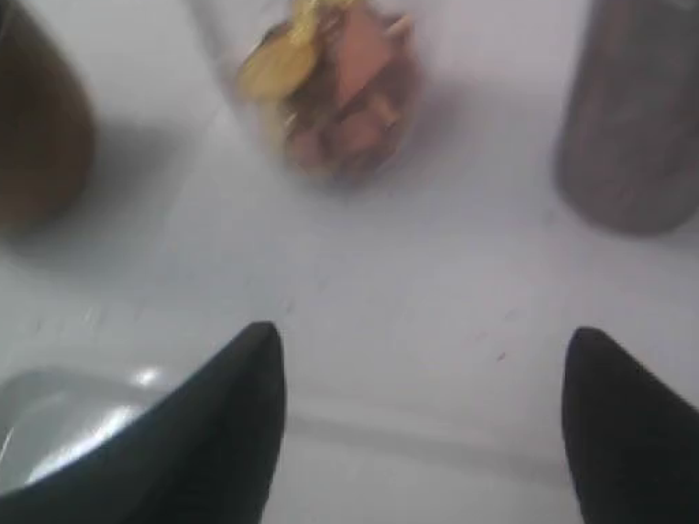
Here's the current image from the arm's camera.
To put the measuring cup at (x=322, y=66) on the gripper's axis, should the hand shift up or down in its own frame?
It's up in the gripper's frame.

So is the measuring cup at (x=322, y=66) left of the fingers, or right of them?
Should be left.

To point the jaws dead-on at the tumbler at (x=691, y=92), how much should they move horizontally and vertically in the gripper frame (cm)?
It's 7.7 cm to the right and 3.9 cm up.

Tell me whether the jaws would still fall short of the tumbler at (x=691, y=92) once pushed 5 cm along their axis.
Yes

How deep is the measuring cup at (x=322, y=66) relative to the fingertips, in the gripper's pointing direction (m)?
The measuring cup at (x=322, y=66): 0.132 m.

